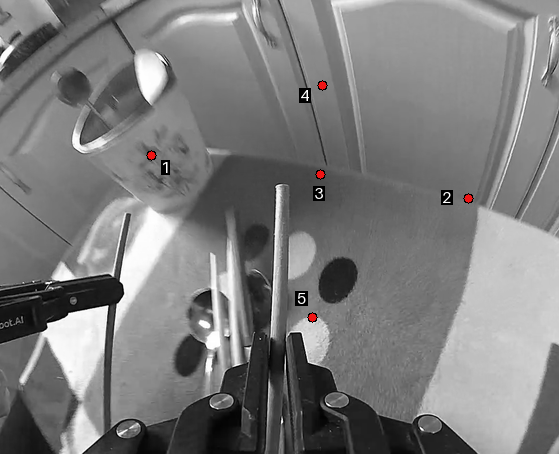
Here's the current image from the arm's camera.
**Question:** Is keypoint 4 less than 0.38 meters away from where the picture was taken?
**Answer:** No

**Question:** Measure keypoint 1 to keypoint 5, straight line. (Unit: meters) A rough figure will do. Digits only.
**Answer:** 0.19

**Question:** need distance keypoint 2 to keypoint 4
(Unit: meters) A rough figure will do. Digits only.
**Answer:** 0.36

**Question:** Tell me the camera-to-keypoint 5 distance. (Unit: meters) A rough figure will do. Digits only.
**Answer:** 0.20

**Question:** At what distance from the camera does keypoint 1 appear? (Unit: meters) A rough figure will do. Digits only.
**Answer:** 0.25

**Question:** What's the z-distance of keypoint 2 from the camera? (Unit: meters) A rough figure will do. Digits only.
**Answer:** 0.52

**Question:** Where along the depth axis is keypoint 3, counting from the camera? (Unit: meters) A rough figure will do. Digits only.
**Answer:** 0.28

